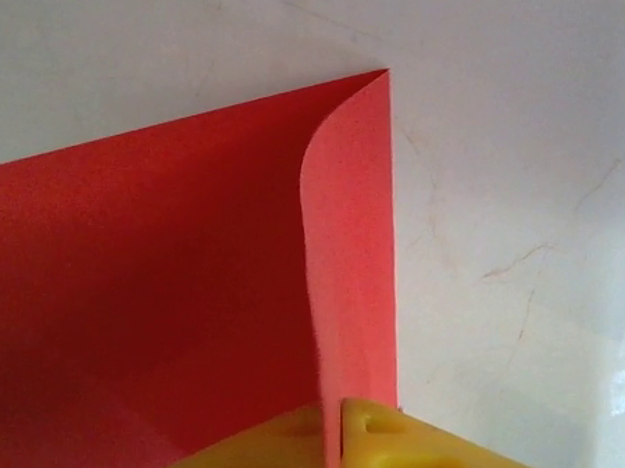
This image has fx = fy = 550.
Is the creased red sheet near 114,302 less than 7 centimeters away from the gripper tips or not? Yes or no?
yes
